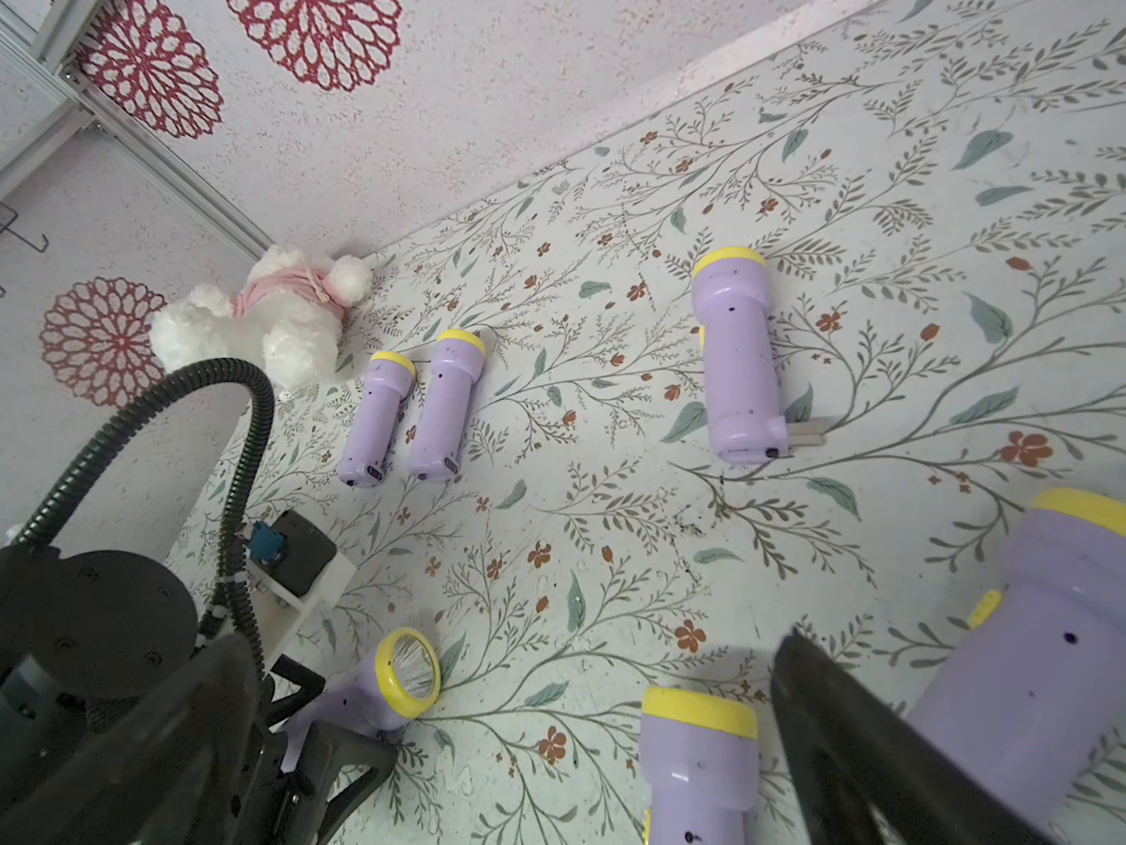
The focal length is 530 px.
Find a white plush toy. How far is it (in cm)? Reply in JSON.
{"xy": [239, 329], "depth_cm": 58.5}
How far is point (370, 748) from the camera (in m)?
0.29
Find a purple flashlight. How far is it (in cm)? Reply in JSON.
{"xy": [460, 348], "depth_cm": 45.8}
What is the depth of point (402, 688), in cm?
30.4
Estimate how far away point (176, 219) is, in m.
0.81
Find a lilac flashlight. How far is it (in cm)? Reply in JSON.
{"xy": [391, 371], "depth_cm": 51.0}
